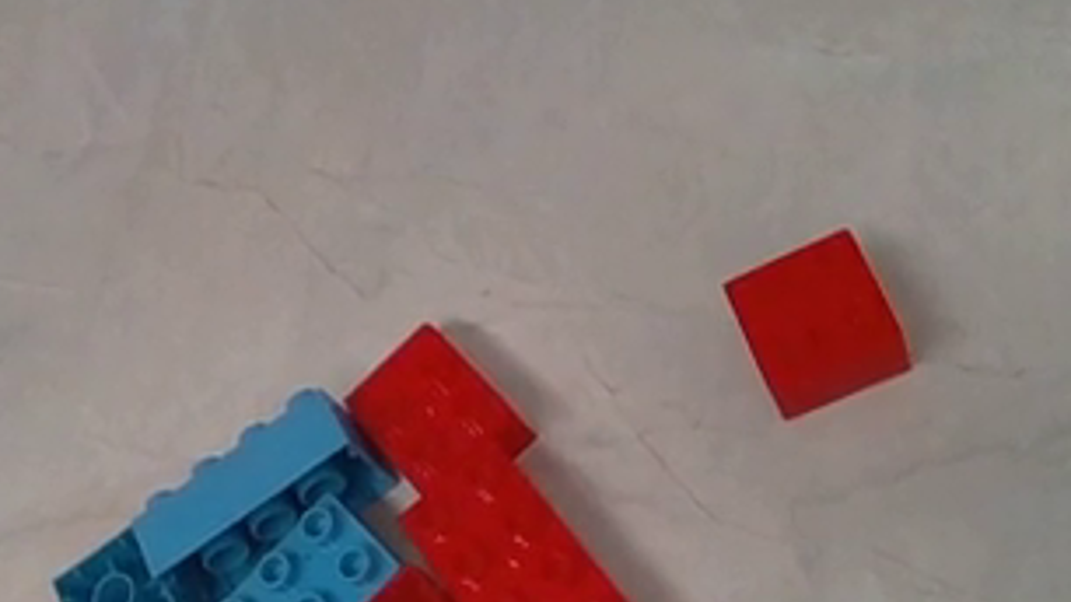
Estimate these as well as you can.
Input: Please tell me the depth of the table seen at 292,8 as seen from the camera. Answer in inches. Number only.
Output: 18.1
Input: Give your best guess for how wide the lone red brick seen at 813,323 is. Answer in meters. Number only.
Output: 0.033
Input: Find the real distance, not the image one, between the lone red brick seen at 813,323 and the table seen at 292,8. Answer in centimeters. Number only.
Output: 22.4
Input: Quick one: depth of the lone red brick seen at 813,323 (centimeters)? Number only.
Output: 31.4
